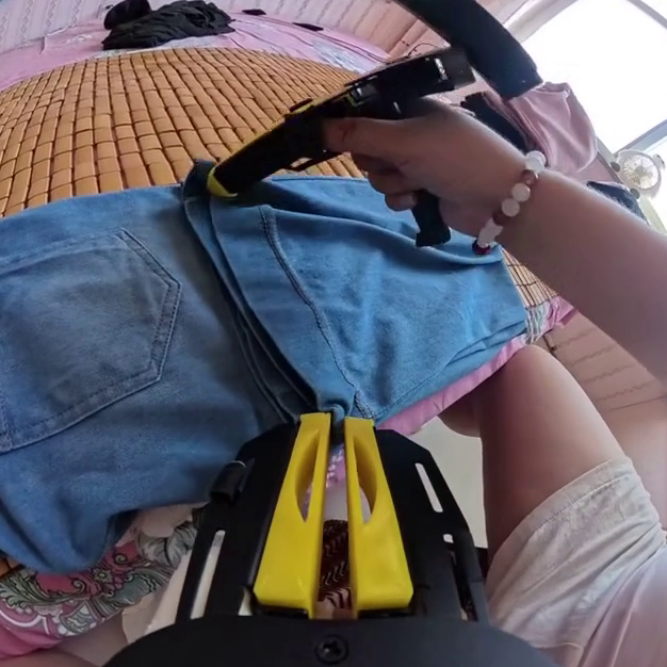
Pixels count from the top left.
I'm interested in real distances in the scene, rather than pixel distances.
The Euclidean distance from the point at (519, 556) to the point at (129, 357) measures 34.3 cm.
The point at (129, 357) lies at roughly 15.8 cm from the camera.
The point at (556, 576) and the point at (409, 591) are 23.3 cm apart.
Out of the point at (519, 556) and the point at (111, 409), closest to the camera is the point at (111, 409).
